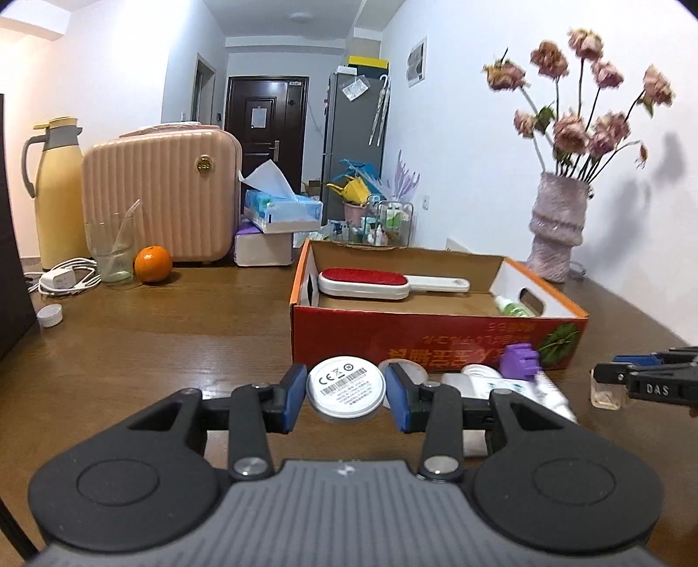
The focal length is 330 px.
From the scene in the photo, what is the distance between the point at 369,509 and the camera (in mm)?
47

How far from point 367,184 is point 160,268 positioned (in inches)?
91.96

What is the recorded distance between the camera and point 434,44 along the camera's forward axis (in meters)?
1.594

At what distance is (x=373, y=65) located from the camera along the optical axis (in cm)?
261.0

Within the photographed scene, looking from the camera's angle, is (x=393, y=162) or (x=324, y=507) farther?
(x=393, y=162)

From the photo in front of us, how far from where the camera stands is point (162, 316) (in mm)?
363

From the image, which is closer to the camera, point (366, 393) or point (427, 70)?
point (366, 393)

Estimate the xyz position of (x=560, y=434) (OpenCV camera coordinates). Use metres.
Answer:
(0.052, 0.035, 0.062)

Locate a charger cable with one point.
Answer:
(65,279)

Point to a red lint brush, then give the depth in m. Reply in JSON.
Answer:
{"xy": [371, 281], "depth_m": 0.450}

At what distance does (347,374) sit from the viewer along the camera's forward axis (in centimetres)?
14.2

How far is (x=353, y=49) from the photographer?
9.675 feet

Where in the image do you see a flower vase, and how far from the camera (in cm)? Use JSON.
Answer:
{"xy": [556, 230], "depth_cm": 58.4}

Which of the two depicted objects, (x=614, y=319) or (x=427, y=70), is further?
(x=427, y=70)

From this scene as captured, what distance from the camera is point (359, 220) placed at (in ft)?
8.610

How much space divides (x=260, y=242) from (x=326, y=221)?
2.760 meters

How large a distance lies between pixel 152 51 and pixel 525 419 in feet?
10.235

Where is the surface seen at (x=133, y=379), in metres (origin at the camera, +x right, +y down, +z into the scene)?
(-0.203, 0.083, 0.252)

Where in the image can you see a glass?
(111,251)

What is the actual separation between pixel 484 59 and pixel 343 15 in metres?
2.684

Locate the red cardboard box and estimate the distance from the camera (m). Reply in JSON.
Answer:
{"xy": [436, 336], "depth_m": 0.285}

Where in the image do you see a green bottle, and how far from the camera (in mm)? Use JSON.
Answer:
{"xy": [515, 307], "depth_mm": 400}

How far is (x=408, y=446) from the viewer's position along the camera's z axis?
0.733ft
